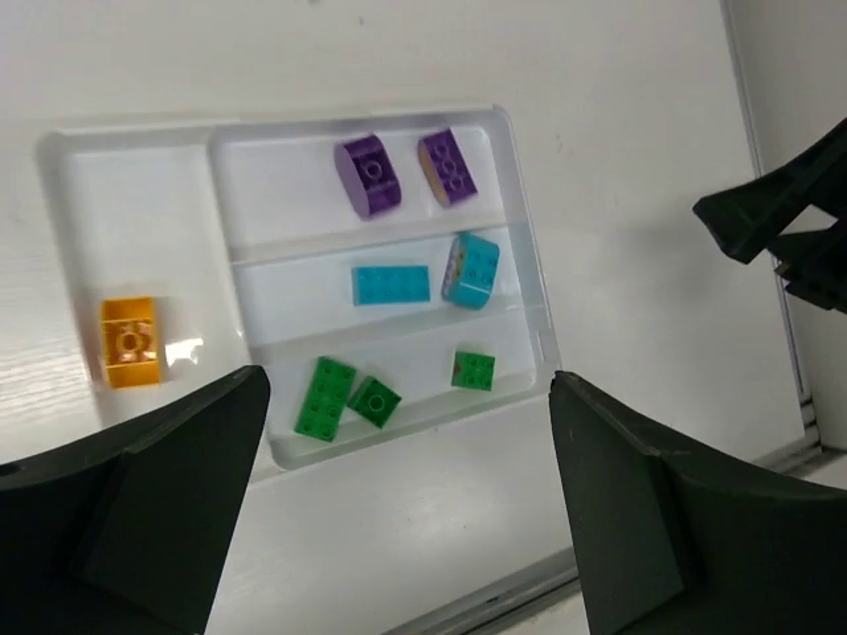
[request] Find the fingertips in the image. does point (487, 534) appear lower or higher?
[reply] Lower.
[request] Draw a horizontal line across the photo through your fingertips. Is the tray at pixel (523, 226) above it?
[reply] Yep.
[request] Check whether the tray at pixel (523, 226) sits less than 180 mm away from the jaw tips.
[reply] Nope.
